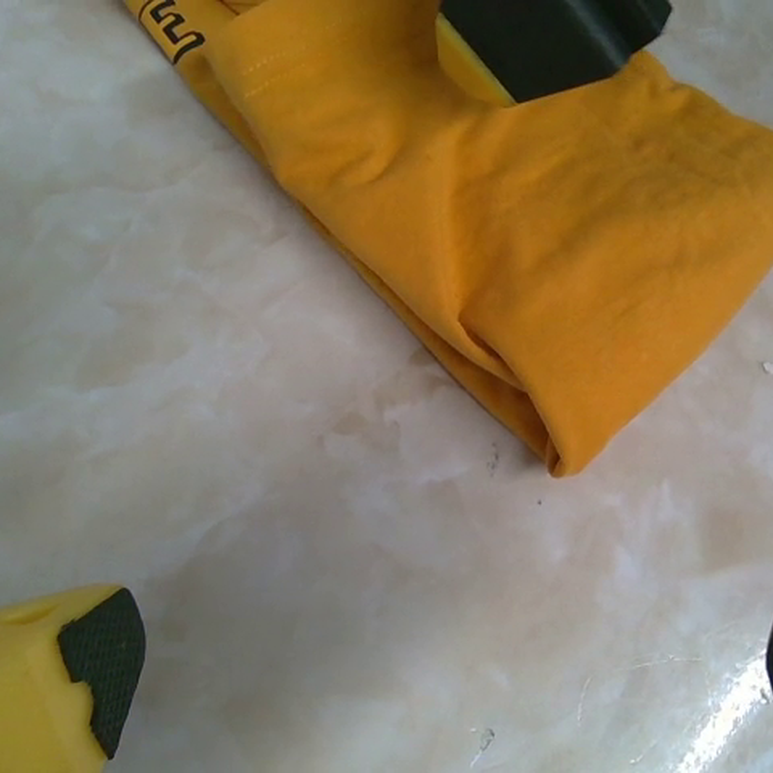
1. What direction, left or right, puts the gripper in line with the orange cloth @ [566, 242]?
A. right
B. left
A. right
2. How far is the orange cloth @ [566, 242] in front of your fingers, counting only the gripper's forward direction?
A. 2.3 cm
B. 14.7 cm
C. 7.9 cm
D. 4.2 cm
B. 14.7 cm
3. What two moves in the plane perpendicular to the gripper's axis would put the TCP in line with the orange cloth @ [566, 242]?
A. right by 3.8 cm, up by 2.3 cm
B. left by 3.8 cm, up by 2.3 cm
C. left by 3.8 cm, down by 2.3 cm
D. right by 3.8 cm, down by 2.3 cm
A. right by 3.8 cm, up by 2.3 cm
